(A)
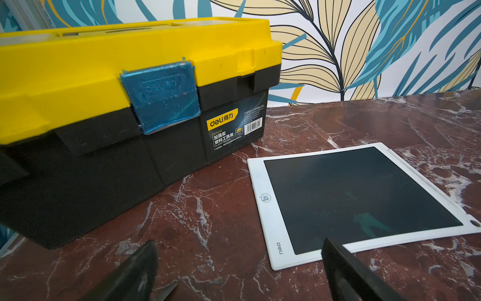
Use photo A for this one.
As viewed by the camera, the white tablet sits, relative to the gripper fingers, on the right.
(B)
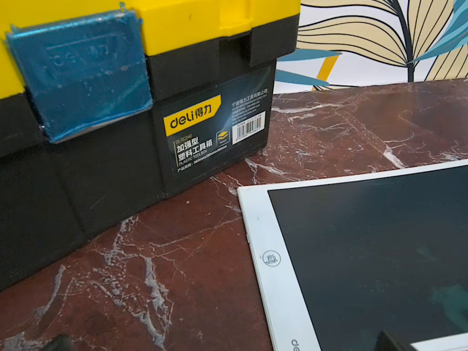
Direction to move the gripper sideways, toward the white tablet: right.
